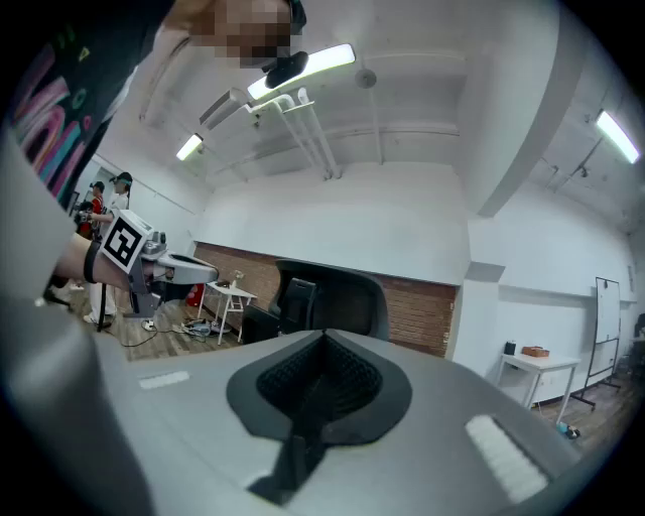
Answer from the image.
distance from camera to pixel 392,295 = 152 centimeters
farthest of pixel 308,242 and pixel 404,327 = pixel 308,242
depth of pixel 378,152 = 173 centimeters
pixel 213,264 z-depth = 292 centimeters
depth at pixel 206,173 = 315 centimeters
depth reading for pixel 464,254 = 126 centimeters
